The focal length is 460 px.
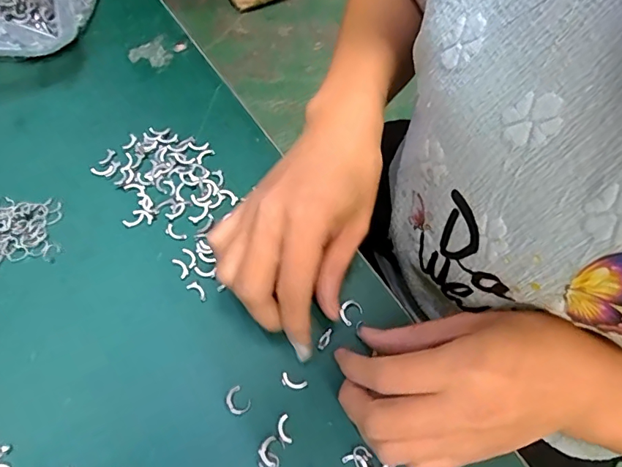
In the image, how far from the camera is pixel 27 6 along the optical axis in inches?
14.55

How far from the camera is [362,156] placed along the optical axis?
0.252 meters

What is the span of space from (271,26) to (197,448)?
153.1 cm

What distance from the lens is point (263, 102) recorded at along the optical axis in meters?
1.367

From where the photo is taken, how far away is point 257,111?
4.430 feet

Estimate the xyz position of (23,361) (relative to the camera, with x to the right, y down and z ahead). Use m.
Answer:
(-0.164, 0.073, 0.265)

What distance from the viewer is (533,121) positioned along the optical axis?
0.190 metres

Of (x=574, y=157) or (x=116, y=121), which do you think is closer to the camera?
(x=574, y=157)

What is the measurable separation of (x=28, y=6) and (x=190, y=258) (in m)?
0.257

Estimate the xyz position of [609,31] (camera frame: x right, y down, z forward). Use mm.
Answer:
(108, -73, 168)

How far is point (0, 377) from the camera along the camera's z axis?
0.260m

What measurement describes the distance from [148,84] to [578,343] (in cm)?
34.1

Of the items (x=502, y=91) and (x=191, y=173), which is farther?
(x=191, y=173)

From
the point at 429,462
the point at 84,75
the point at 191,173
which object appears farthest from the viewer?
the point at 84,75

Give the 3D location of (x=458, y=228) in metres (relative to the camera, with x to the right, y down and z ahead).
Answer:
(0.076, -0.003, 0.239)

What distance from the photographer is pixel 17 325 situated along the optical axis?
0.275 m

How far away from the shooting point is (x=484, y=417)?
0.200 metres

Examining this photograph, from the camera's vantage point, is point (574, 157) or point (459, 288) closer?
point (574, 157)

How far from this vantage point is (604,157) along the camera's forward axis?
6.89 inches

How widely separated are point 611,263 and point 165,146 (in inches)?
10.95

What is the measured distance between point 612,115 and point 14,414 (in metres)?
0.316

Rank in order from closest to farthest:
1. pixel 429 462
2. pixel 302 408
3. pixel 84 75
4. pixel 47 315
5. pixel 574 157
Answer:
1. pixel 574 157
2. pixel 429 462
3. pixel 302 408
4. pixel 47 315
5. pixel 84 75

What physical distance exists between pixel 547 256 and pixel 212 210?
0.662 feet
